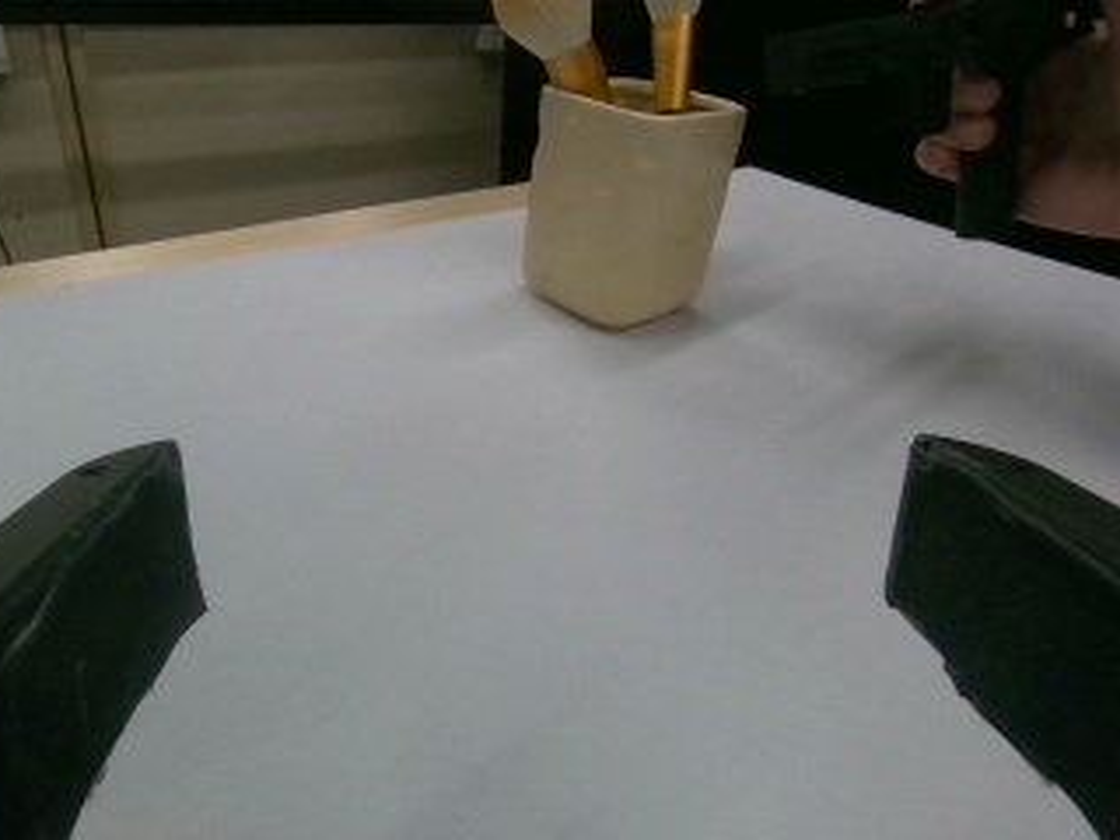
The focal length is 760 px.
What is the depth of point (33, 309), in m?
0.371
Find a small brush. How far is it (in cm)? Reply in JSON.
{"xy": [575, 78], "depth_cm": 36.4}
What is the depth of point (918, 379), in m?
0.380
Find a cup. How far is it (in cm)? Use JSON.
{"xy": [631, 166], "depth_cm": 34.7}
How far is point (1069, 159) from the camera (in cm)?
34.9
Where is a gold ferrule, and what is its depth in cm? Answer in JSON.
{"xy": [663, 40], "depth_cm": 34.3}
